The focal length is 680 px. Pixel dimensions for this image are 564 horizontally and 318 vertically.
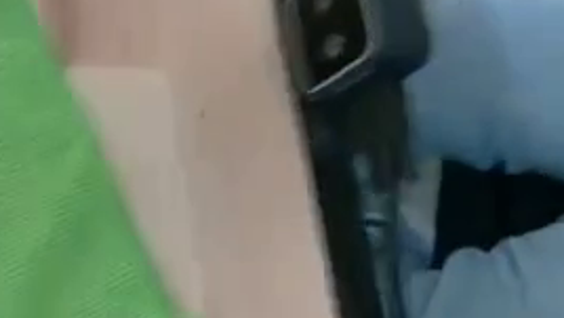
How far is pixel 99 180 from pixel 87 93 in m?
0.031

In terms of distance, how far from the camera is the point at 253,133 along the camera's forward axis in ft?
0.843

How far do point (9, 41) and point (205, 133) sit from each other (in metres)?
0.074

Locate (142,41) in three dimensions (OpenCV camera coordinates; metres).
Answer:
(-0.051, -0.042, 0.249)

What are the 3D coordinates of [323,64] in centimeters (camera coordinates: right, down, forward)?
(1.4, -3.4, 25.9)

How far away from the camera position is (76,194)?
219 mm

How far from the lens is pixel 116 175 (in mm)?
228

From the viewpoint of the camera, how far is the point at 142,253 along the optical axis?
0.730ft

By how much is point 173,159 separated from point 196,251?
0.111 ft

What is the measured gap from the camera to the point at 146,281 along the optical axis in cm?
22.0

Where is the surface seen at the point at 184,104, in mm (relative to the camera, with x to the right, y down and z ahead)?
(-36, -19, 248)

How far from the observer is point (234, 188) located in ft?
0.808

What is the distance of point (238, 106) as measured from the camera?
258mm

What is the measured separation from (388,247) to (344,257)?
0.021 metres

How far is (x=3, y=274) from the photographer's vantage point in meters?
0.200

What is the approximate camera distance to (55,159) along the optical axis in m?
0.219

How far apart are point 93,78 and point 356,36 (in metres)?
0.092

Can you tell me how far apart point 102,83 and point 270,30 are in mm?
74
